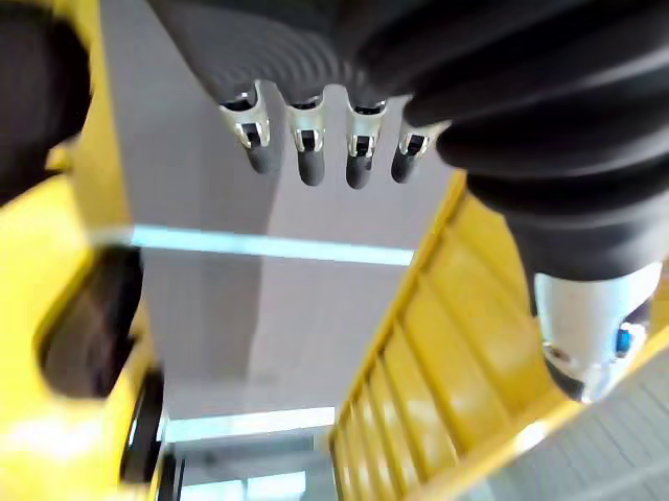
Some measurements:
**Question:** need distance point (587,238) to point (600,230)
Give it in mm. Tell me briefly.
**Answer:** My estimate is 3 millimeters.

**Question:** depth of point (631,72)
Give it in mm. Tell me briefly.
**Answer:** It's roughly 44 millimeters from the lens.

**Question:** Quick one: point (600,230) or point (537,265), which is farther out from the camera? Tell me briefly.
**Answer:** Point (537,265) is more distant.

